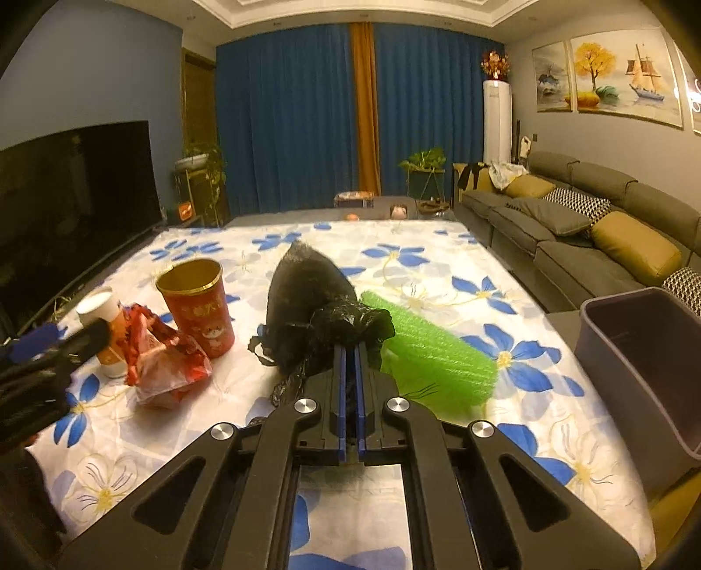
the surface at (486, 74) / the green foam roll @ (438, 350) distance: 375.8 centimetres.
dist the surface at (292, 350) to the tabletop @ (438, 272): 26.7 centimetres.
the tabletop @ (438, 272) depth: 37.4 centimetres.
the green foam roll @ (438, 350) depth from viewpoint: 18.2 centimetres.
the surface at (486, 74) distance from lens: 225.5 centimetres.
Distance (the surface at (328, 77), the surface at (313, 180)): 133.7 centimetres.
